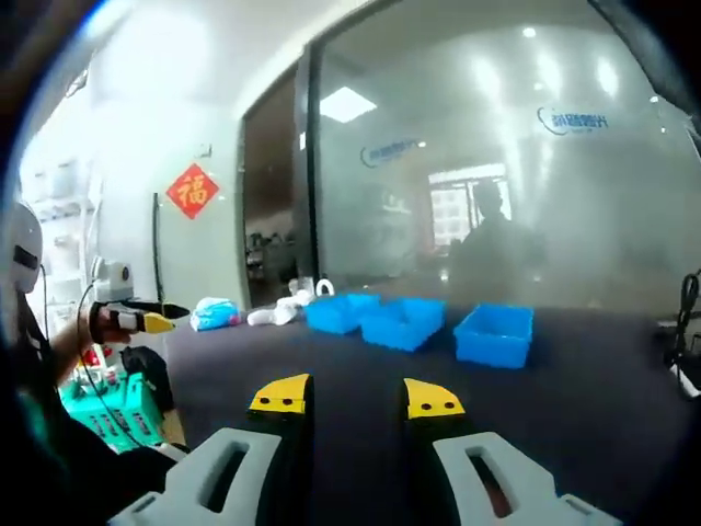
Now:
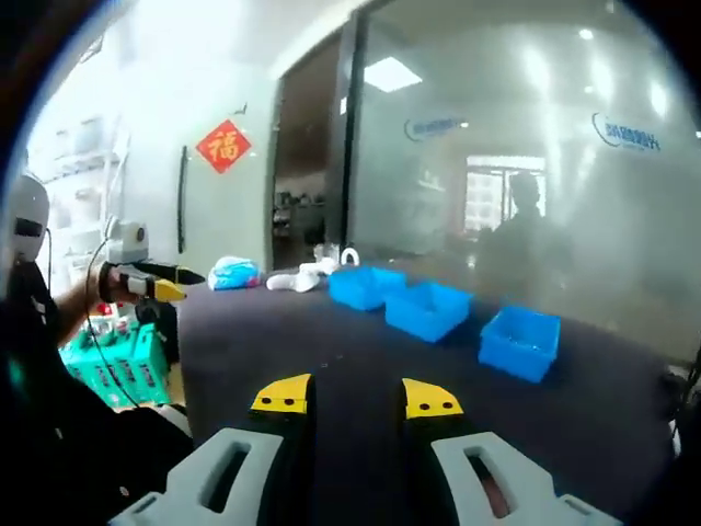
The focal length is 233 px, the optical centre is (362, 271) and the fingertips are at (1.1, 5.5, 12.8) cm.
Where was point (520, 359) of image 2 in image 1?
[499, 350]
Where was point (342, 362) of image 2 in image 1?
[328, 380]
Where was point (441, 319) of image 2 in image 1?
[416, 329]
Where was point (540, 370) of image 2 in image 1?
[520, 357]
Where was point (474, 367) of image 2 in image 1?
[453, 365]
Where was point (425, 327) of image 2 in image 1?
[401, 339]
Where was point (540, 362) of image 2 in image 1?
[518, 349]
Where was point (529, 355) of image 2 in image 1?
[507, 345]
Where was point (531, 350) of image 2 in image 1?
[505, 338]
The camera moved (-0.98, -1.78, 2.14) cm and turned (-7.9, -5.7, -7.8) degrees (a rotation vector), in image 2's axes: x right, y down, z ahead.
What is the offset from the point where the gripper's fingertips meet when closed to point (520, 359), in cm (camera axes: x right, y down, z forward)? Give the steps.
Same point in image 1: (499, 350)
Lens distortion: too large to triangulate
Depth ≈ 24.5 cm
Right of the camera ≈ 21.4 cm
Down from the camera ≈ 12.0 cm
From the fingertips = (right, down, depth) − fingertips = (21.4, 12.0, 24.5) − (1.1, 5.5, 12.8) = (20.3, 6.5, 11.7) cm
If I closed now, would that point be between the fingertips? no
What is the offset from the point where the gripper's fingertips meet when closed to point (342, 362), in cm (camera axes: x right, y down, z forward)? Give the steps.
Same point in image 1: (328, 380)
Lens distortion: too large to triangulate
Depth ≈ 29.9 cm
Right of the camera ≈ -2.8 cm
Down from the camera ≈ 12.4 cm
From the fingertips = (right, down, depth) − fingertips = (-2.8, 12.4, 29.9) − (1.1, 5.5, 12.8) = (-3.9, 6.9, 17.1) cm
If I closed now, would that point be between the fingertips? no
